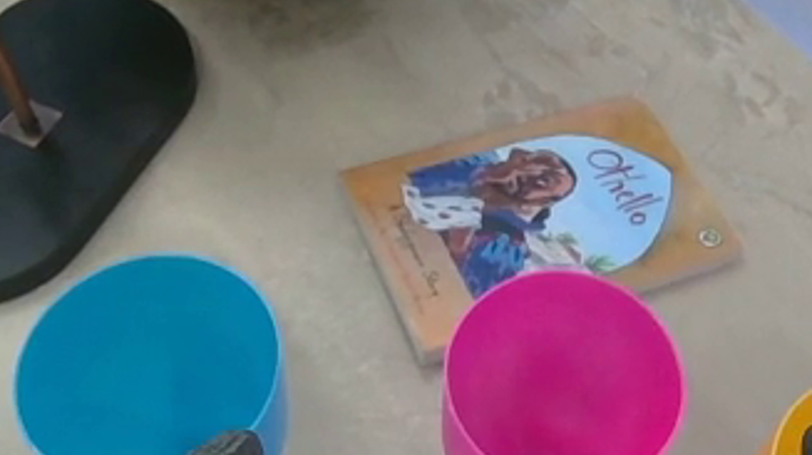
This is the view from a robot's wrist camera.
Prompt: To drag a selection box from the center of the book to the center of the pink plastic goblet in top-origin pixel coordinates, would the y displacement be negative or positive? Format: JSON
Response: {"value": "positive"}

Prompt: To make 'the pink plastic goblet is ___ the camera than the book' true, which would you put in the blank, closer to or farther from? Format: JSON
Response: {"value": "closer to"}

Prompt: If the book were pushed a little toward the right edge of the frame, would it get farther from the centre? Format: JSON
Response: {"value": "yes"}

